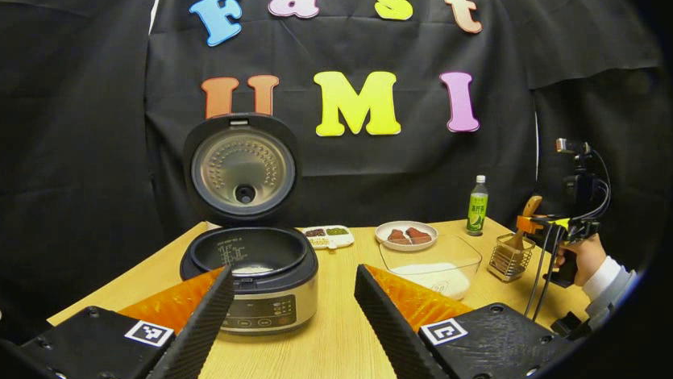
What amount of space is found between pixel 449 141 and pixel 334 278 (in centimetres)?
78.4

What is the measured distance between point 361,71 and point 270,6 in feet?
1.716

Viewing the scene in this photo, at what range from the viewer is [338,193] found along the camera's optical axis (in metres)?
1.015

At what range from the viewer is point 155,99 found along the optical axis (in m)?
0.787

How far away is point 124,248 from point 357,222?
966 millimetres

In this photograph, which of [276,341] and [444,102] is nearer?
[276,341]

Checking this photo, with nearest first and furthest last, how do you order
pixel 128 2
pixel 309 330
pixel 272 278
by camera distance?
1. pixel 272 278
2. pixel 309 330
3. pixel 128 2

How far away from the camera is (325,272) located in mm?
589

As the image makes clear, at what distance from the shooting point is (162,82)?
0.783 meters

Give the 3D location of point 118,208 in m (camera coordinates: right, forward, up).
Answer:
(-0.808, 0.701, -0.114)

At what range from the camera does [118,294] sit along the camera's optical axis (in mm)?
343

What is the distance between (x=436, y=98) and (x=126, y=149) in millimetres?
1278

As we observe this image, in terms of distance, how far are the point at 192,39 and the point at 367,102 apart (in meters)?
0.827

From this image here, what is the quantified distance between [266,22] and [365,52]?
44.8 centimetres

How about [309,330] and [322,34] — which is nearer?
[309,330]

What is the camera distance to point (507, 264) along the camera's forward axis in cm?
45.7

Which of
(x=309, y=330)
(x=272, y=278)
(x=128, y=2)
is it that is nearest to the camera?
(x=272, y=278)

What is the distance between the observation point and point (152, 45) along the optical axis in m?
0.727

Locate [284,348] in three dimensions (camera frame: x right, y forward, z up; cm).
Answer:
(-6.9, 31.9, -28.5)

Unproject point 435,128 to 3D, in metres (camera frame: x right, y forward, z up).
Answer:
(0.420, 0.982, 0.273)

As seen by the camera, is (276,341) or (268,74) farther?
(268,74)

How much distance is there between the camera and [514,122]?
3.100 feet

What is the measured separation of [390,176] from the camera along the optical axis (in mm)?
1023
